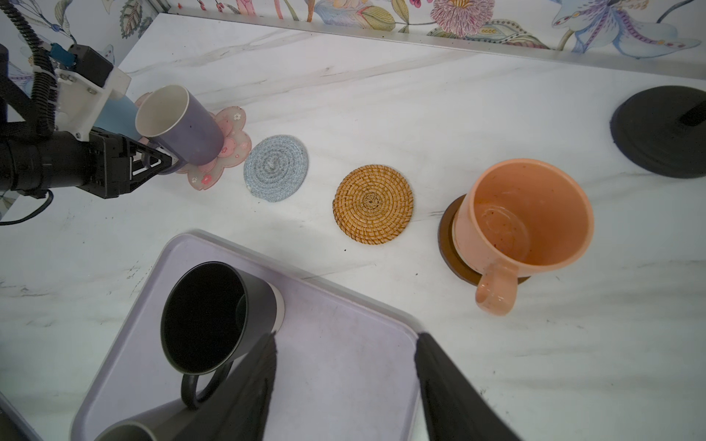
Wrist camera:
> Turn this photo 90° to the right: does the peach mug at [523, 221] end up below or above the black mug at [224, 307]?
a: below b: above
a: below
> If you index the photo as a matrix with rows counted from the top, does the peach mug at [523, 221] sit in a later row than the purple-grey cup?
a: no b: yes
b: yes
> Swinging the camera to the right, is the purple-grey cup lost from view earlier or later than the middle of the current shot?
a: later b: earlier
b: earlier
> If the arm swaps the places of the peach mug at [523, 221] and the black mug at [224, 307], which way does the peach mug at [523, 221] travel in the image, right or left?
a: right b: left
b: left
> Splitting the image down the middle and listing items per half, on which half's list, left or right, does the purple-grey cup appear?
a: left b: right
a: left
